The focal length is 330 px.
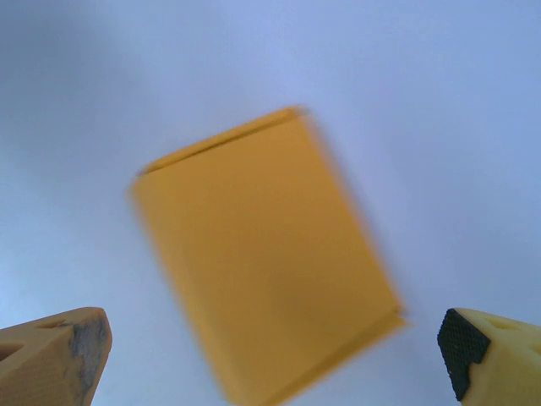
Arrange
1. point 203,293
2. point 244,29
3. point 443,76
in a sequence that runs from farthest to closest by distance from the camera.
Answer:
point 443,76, point 244,29, point 203,293

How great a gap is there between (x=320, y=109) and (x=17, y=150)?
212 millimetres

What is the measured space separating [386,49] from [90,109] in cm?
24.4

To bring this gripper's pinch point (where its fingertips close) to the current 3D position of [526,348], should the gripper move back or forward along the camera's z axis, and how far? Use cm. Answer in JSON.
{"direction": "back", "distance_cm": 2.5}

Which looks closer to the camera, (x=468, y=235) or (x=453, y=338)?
(x=453, y=338)

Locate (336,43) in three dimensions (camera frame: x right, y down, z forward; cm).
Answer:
(5.4, -13.4, 27.7)

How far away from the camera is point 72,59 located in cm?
22.6

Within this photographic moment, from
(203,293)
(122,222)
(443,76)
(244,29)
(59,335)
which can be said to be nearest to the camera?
(59,335)

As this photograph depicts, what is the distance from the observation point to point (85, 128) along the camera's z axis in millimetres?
219

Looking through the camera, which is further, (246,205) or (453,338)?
(246,205)

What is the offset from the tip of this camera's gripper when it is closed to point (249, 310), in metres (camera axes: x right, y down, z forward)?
(-0.014, 0.026, 0.093)

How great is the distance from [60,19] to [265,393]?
0.919 feet

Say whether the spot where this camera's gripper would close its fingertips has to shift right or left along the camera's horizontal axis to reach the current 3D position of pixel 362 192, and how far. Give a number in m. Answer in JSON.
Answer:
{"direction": "right", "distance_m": 0.069}

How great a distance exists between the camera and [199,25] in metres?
0.25

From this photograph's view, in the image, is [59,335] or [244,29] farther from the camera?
[244,29]

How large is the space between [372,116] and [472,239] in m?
0.13

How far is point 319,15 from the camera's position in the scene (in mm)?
279

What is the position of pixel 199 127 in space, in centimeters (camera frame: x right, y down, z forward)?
(-5.3, -5.4, 23.7)

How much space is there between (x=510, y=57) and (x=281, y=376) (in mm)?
357

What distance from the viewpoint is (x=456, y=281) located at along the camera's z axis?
0.853 feet

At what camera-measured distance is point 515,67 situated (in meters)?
0.32

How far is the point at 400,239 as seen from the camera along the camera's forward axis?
0.839ft

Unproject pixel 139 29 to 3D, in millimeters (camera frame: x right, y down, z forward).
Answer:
(-98, -128, 241)

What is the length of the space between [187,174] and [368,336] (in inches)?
5.77

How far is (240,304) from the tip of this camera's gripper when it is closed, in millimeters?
98

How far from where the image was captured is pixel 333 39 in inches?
10.91

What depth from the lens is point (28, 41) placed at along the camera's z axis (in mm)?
222
